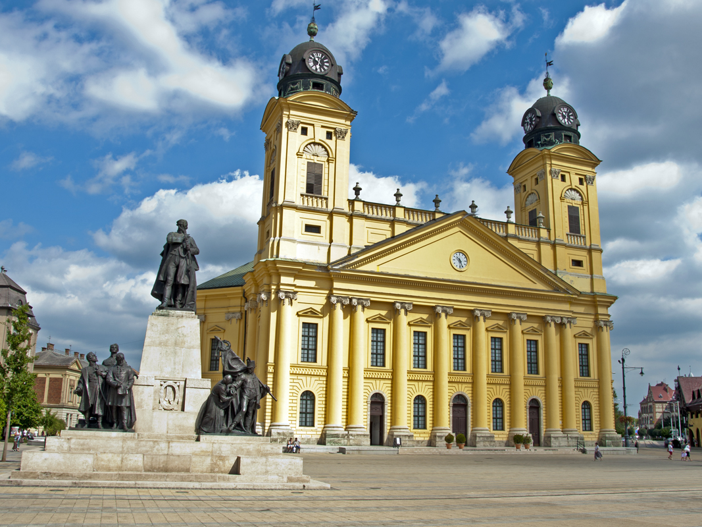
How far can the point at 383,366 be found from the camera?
4130 cm

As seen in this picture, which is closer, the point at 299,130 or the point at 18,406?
the point at 18,406

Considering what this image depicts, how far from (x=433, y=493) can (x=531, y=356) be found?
32.6 metres

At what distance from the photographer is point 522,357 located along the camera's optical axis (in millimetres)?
44547

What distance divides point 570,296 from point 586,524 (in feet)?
127

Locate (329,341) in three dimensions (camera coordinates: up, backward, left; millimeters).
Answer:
(-5094, -40130, 1374)

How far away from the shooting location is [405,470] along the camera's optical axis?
23523mm

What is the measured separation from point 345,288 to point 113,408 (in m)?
27.3

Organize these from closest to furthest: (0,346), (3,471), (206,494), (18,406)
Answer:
1. (206,494)
2. (3,471)
3. (18,406)
4. (0,346)

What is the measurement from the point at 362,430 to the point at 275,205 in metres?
15.9

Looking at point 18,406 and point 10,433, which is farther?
point 10,433

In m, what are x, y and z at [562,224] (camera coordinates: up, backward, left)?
(3.14, -50.00, -17.22)

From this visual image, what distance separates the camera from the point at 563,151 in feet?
167

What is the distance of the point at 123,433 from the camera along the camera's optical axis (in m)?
13.8

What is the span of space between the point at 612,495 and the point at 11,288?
62727 millimetres

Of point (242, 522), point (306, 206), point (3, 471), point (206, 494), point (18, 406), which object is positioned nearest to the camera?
point (242, 522)

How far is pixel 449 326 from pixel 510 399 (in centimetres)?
698

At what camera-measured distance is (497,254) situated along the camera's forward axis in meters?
45.6

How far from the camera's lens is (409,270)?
42641mm

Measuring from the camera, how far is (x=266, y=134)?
47.7m

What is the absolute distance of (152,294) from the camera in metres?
15.7

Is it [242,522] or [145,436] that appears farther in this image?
[145,436]

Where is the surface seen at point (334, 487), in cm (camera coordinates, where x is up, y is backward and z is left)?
(-555, -1522, 41)
